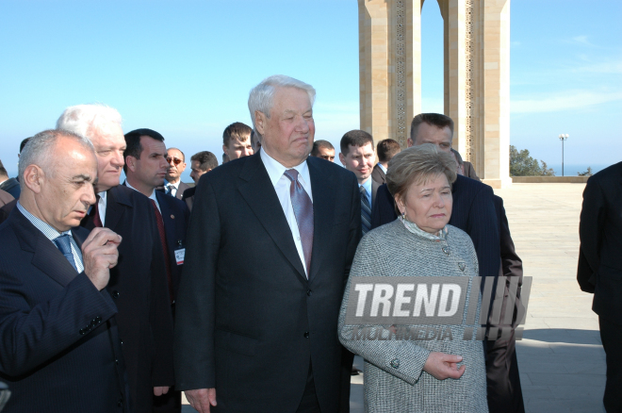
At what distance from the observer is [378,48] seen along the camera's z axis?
84.2 ft

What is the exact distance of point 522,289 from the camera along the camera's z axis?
3.60 metres

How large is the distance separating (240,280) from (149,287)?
0.62 metres

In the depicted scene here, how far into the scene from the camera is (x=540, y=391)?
422 centimetres

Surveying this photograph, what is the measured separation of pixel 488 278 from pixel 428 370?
679 mm

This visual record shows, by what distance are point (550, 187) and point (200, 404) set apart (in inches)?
1202

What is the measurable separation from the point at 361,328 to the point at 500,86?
81.6 feet

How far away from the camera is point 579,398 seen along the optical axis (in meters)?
4.07

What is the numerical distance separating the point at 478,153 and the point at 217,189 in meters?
24.5

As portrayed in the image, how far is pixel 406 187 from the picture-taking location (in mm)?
2412

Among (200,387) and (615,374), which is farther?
(615,374)

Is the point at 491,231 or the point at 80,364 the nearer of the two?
the point at 80,364

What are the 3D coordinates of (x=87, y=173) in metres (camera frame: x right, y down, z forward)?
(-0.86, -0.12, 2.03)

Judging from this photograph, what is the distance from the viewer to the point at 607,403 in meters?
3.13

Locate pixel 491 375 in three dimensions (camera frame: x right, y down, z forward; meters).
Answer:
(1.09, 1.02, 3.20)

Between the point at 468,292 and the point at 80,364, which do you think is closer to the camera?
the point at 80,364

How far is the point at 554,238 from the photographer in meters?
11.8

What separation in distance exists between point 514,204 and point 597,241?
55.1 ft

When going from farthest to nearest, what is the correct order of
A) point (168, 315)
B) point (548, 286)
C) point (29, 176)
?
point (548, 286)
point (168, 315)
point (29, 176)

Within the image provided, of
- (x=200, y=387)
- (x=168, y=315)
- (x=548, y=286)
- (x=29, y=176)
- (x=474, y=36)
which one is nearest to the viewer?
(x=29, y=176)

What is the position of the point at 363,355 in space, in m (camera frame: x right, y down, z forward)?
(0.23, 0.65, 2.32)

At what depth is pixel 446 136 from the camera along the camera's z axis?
3404 millimetres

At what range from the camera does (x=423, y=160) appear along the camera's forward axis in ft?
7.82
